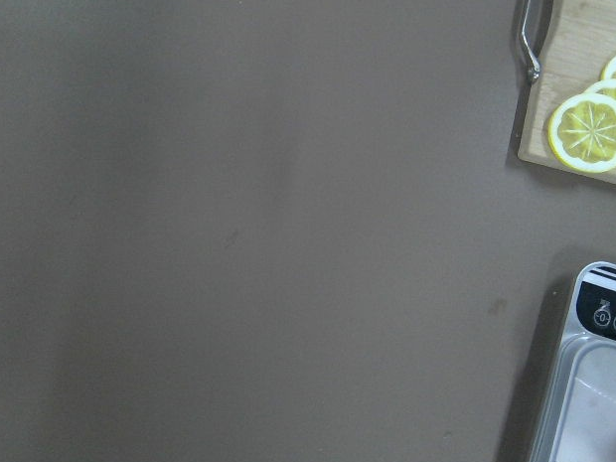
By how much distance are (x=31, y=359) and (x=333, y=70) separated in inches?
12.13

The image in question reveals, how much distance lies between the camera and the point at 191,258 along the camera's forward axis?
340 millimetres

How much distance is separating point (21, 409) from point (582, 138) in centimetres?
44.4

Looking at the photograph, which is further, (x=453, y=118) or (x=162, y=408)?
(x=453, y=118)

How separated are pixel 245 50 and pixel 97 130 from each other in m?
0.128

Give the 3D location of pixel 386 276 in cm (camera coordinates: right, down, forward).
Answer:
(5.8, 3.4, 34.0)

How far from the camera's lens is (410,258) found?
0.341 metres

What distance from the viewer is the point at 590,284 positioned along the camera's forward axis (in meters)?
0.320

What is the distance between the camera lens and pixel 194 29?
1.176 feet

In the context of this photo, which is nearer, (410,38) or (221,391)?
(221,391)

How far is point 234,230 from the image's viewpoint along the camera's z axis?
342 millimetres

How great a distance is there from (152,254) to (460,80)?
0.879ft

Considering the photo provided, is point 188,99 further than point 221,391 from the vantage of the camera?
Yes

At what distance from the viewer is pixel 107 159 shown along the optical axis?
34.7 centimetres

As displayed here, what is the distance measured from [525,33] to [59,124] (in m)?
0.365

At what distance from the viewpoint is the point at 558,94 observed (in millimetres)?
339

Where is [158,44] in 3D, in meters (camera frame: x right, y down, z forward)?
(-0.115, -0.144, 0.357)

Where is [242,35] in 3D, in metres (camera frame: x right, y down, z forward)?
(-0.050, -0.152, 0.358)

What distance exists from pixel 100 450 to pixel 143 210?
0.568ft

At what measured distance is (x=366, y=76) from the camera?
0.356 metres

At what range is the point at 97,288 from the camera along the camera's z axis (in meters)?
0.336
